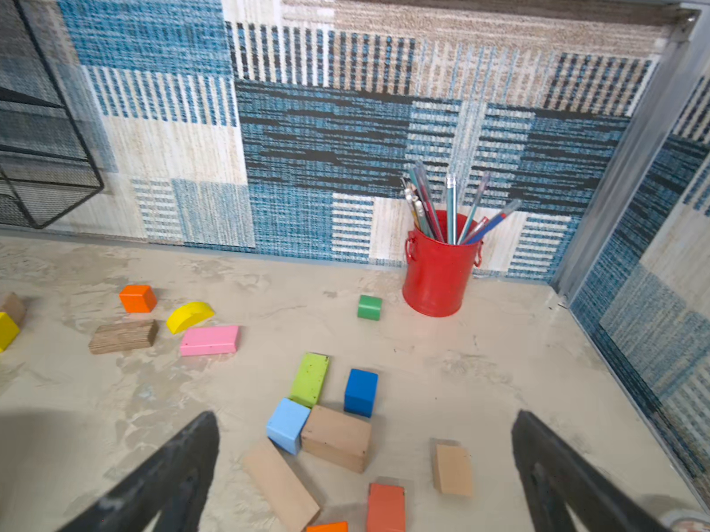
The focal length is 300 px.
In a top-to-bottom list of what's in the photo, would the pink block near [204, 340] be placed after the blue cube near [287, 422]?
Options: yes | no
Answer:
no
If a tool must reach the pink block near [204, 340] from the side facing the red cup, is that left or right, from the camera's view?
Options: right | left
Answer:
right
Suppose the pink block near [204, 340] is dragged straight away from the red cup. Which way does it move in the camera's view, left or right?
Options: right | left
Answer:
left
